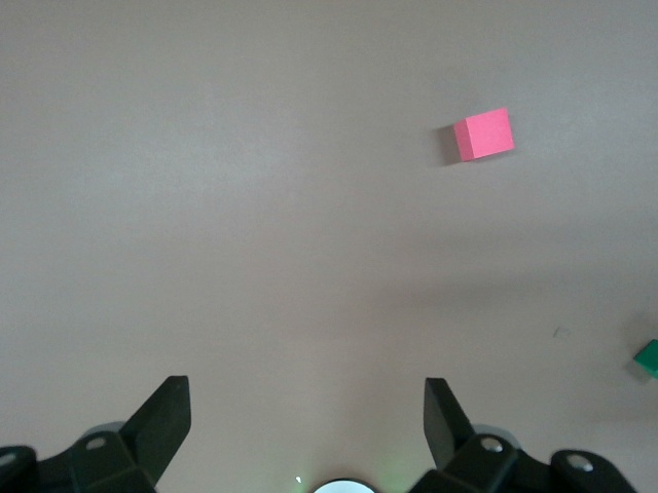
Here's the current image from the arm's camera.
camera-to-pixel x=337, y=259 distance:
25.7 inches.
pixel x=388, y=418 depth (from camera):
27.3 inches.
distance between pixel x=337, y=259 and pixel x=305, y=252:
2.1 inches.
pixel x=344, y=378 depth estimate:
26.9 inches.
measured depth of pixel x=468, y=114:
24.2 inches.
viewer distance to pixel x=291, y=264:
25.8 inches.
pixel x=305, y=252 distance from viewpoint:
25.6 inches.
